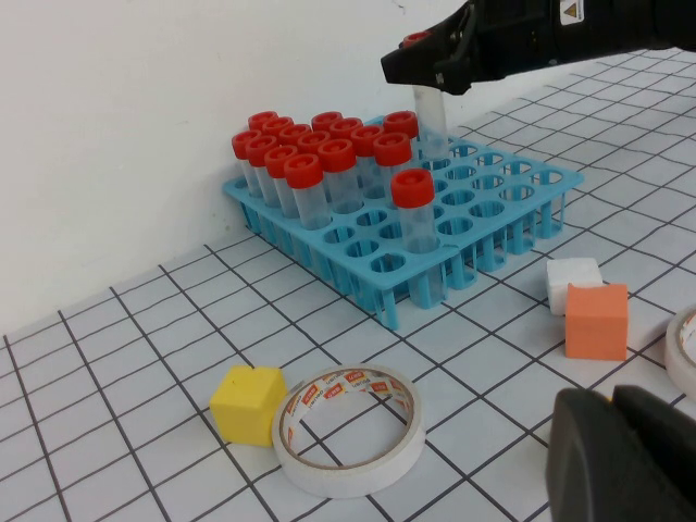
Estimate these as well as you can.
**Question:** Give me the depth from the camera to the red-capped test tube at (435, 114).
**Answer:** roughly 56.5 cm

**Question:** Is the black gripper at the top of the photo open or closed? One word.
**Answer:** Closed

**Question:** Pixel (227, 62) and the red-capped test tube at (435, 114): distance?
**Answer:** roughly 19.3 cm

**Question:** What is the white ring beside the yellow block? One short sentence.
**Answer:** It is a roll of tape.

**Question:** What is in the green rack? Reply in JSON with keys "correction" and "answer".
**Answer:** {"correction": "The rack is blue, not green.", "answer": "capped plastic tubes"}

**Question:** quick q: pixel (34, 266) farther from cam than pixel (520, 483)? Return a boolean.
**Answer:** true

